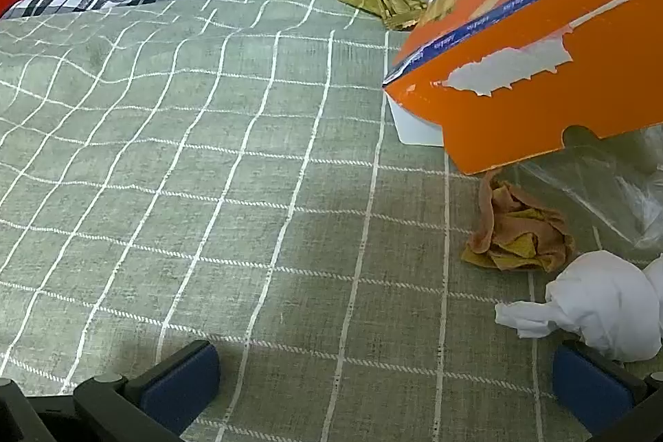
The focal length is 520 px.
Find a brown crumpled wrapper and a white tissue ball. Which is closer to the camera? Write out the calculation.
Brown crumpled wrapper: pixel (520, 230), depth ~ 17.8 cm
White tissue ball: pixel (619, 306), depth ~ 13.7 cm
Depths: 13.7 < 17.8
Closer to the camera: white tissue ball
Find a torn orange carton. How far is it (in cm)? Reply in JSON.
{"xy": [565, 64], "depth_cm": 14.8}
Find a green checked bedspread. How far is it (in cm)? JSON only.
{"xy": [117, 174], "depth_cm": 21.6}
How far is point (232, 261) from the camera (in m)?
0.18
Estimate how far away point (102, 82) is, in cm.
27.4
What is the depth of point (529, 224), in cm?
17.8
